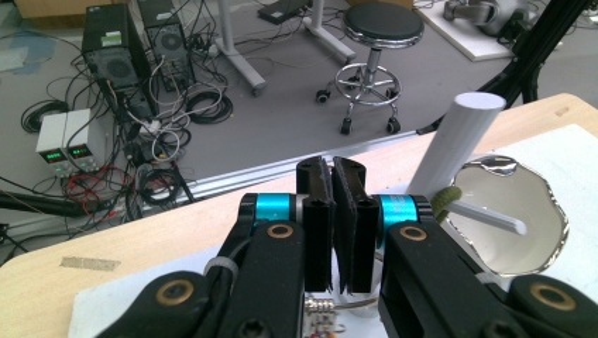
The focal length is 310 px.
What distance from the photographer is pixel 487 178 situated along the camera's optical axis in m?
0.329

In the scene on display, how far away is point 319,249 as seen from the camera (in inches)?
3.32

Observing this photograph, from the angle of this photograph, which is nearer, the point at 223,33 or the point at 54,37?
the point at 223,33

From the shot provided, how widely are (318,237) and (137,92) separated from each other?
146.9 cm

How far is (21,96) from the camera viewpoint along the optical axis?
1509mm

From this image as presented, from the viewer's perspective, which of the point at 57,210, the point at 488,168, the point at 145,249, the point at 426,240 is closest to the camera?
the point at 426,240

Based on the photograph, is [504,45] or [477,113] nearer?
[477,113]

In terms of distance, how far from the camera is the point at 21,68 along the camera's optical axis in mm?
1642

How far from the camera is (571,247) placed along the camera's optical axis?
383 millimetres

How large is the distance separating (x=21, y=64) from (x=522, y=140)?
2280 millimetres

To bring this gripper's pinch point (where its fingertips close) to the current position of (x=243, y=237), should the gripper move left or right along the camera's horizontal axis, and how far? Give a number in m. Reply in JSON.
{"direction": "left", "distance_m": 0.024}

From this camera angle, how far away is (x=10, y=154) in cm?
127.9

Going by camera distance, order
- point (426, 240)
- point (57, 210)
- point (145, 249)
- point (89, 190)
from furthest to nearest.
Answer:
point (89, 190) > point (57, 210) > point (145, 249) > point (426, 240)

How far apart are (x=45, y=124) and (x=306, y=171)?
144.1 cm

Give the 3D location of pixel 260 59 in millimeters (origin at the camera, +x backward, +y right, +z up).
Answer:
(-1774, -226, 635)

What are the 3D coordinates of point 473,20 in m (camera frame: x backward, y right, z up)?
(-1.954, 1.119, 0.958)

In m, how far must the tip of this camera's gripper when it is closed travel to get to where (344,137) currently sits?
1.315

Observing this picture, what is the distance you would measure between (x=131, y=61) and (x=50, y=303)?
112.7 cm

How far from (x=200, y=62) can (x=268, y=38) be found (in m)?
0.469

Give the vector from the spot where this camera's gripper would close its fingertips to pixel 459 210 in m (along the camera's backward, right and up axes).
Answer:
(-0.058, 0.081, -0.016)

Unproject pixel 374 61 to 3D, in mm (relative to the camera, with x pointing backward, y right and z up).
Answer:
(-1356, 334, 479)

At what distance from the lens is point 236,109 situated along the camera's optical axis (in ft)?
4.898

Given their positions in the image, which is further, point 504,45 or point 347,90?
point 504,45

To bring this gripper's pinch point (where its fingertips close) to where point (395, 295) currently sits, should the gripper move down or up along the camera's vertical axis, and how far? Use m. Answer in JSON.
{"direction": "down", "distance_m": 0.023}

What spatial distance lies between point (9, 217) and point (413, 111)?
5.686 feet

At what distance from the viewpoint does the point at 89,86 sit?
1581mm

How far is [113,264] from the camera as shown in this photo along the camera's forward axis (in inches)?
14.26
